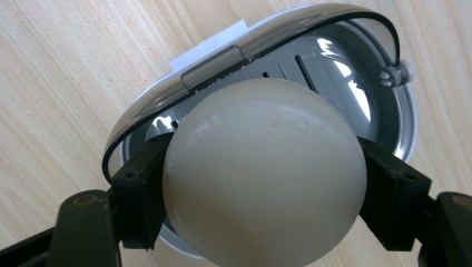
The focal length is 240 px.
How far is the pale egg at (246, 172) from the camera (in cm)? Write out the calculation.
True size ~ 6.2 cm
Edges: (164, 172), (365, 172)
Apparent size = 365 - 164 = 201 px
Depth = focal length * true size / apparent size = 240 * 6.2 / 201 = 7.4 cm
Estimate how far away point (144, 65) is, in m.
0.138
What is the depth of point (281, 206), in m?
0.073
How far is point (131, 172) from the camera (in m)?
0.068
